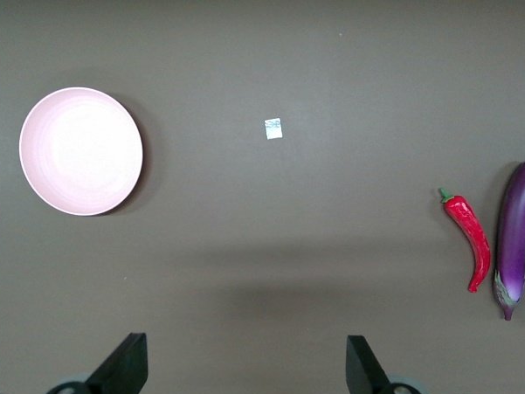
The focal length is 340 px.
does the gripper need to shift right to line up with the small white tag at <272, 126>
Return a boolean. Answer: true
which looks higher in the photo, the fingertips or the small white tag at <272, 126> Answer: the small white tag at <272, 126>
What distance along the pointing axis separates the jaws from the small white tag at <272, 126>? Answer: 38.1 cm
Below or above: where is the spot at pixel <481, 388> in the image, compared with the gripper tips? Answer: below
